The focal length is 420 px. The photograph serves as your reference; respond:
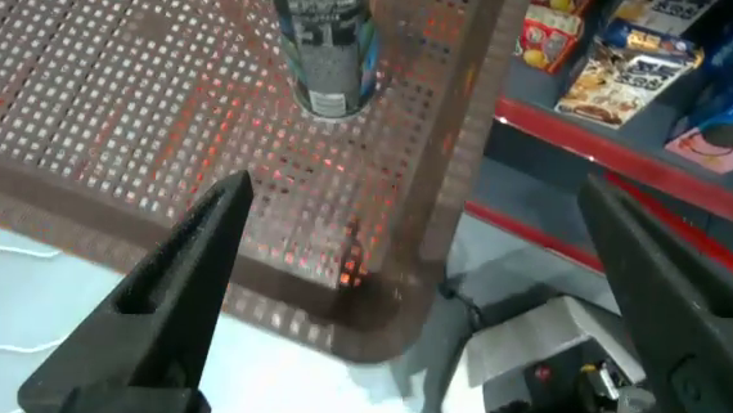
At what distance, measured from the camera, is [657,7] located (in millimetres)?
559

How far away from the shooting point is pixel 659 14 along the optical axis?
1.874ft

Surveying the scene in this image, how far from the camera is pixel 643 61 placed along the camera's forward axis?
1.645 feet

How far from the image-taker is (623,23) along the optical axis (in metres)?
0.504

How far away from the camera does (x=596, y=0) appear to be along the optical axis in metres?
0.617

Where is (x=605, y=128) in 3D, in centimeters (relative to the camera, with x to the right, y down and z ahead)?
(37.4, -12.3, 64.0)

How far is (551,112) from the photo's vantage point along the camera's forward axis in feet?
2.104

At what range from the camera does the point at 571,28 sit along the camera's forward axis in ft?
1.873

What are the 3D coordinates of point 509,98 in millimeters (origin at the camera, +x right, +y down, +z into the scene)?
(220, -165, 634)

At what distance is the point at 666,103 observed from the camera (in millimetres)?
635

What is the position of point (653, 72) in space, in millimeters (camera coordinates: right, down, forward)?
(365, -170, 515)

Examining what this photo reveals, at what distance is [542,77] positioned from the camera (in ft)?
2.124
